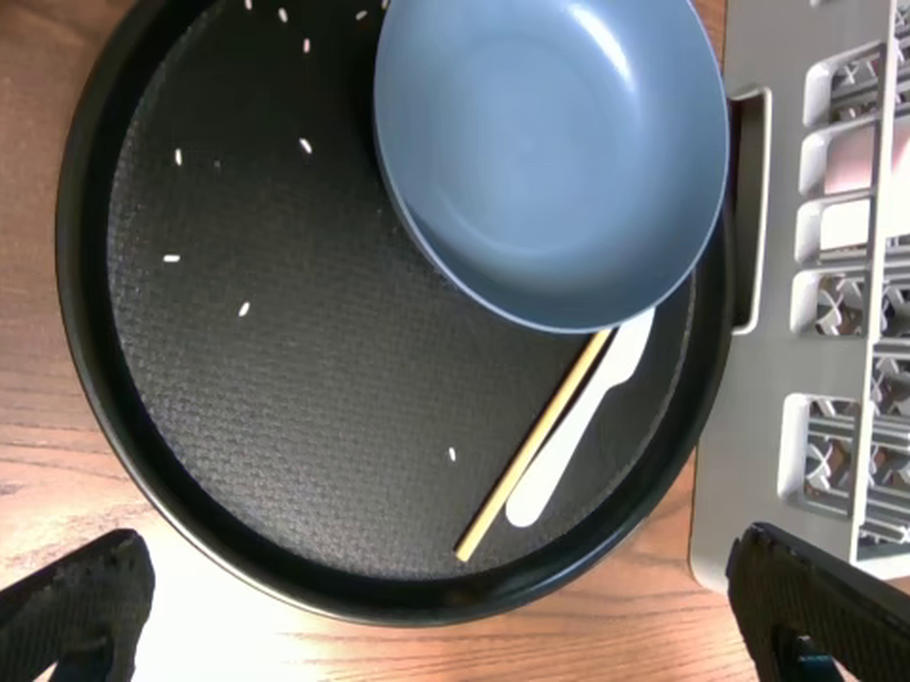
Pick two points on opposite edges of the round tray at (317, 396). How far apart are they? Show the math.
Physical span ≈ 33.9 cm
Edges: (71, 136), (648, 511)
Apparent span = sqrt((648 - 71)^2 + (511 - 136)^2) = 688 px
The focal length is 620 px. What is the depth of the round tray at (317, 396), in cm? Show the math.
Depth = focal length * physical span / apparent span = 620 * 33.9 / 688 = 30.5 cm
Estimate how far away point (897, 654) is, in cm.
6.3
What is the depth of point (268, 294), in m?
0.28
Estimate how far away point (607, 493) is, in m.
0.36
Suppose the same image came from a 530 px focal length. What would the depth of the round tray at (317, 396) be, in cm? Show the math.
Depth = focal length * physical span / apparent span = 530 * 33.9 / 688 = 26.1 cm
